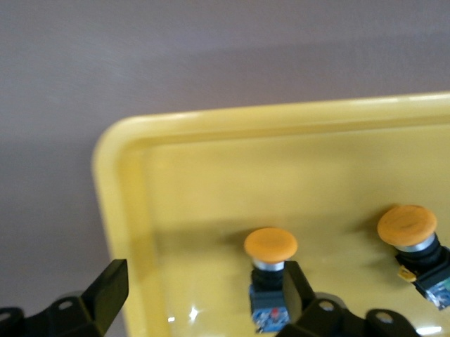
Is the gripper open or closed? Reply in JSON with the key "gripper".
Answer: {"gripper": "open"}
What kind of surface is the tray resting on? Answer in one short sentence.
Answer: It is resting on a plain grey surface.
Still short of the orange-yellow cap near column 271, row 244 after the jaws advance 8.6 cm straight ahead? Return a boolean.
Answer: False
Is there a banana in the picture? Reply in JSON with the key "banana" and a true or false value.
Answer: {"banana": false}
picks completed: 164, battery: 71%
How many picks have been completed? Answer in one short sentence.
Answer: 164 picks have been completed.
